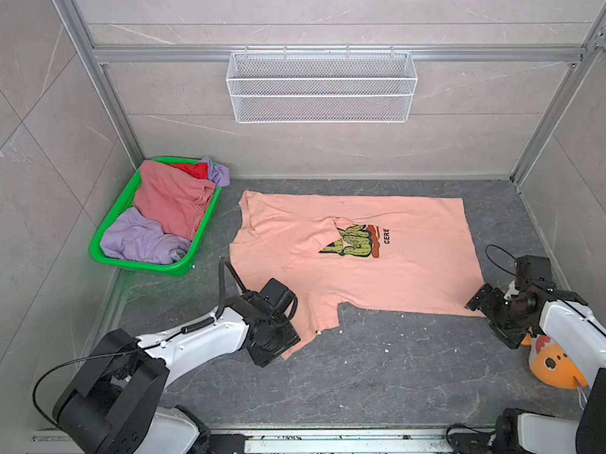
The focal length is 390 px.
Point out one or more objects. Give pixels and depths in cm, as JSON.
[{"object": "red t-shirt", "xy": [200, 170], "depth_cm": 107.7}]
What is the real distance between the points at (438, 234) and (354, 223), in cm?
23.9
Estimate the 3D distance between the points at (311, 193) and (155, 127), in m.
0.494
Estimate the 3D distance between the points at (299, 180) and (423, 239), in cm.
42.0
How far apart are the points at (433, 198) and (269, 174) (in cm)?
53.1
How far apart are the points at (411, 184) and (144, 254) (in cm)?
79.6
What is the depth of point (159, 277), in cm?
101.1
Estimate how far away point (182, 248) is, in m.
0.994
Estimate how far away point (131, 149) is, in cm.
113.4
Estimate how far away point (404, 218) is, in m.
1.123
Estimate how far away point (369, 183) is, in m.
1.223
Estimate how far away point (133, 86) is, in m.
1.014
